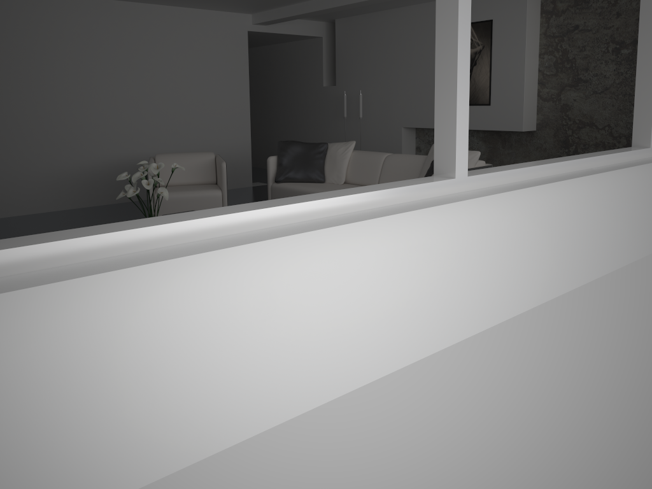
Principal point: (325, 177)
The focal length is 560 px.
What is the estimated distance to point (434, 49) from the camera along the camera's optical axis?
728 centimetres

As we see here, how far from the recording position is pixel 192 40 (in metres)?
7.53

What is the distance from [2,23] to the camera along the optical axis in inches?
240

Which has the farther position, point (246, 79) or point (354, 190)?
point (246, 79)

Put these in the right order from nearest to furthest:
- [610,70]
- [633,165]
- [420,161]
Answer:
[633,165]
[420,161]
[610,70]

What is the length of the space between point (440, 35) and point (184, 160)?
4.33 metres

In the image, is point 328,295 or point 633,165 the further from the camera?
point 633,165

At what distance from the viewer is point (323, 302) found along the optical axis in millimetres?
2268

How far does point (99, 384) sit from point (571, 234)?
2948 mm

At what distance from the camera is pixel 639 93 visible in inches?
137

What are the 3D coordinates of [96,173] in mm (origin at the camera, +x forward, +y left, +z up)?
(6883, 2818, 46)

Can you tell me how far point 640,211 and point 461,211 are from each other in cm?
225

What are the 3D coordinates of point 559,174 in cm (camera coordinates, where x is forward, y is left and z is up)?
(275, -114, 1)

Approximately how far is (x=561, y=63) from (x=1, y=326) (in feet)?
20.2

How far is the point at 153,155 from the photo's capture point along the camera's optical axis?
24.1ft

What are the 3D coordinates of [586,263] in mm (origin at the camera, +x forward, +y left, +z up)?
(3761, -1749, -582)

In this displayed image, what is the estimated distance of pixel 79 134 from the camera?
6.72 meters

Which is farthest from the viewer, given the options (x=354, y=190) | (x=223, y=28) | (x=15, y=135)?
(x=223, y=28)

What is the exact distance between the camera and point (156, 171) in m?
4.20

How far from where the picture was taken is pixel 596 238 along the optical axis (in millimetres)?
3826

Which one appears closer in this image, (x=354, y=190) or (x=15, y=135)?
(x=354, y=190)

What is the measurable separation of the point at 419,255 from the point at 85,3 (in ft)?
18.7

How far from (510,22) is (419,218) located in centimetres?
460
